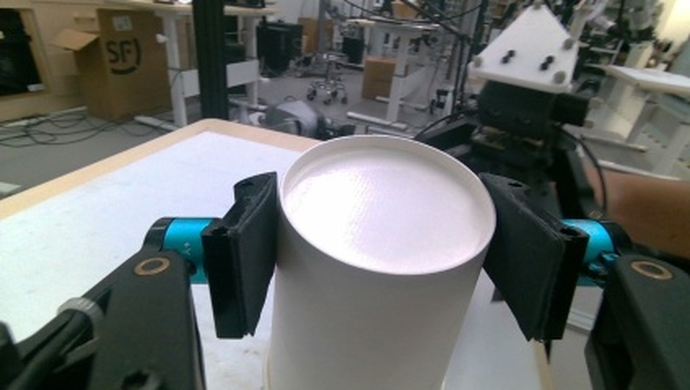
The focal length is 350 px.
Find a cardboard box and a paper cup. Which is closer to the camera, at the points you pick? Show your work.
Cardboard box: pixel (122, 56), depth: about 213.5 cm
Paper cup: pixel (383, 212), depth: about 9.3 cm
Comparison: 9.3 < 213.5
Closer to the camera: paper cup
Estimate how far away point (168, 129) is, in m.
2.20
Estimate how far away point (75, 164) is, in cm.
173.6
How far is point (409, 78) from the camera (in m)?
2.71
